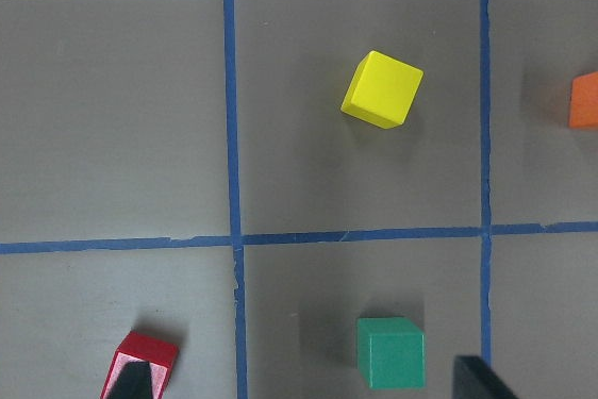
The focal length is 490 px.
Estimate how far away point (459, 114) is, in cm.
47.5
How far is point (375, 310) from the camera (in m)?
0.478
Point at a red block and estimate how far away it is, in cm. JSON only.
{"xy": [153, 347], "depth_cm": 45.9}
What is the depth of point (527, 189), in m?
0.478
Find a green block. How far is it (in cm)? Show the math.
Position in the image: (391, 353)
Opposite edges: (390, 317), (390, 388)
Size in pixels = 388 - 317 = 71 px
Actual size ≈ 6.3 cm
Distance from the camera = focal length * actual size / size in pixels = 490 * 6.3 / 71 = 43.5 cm
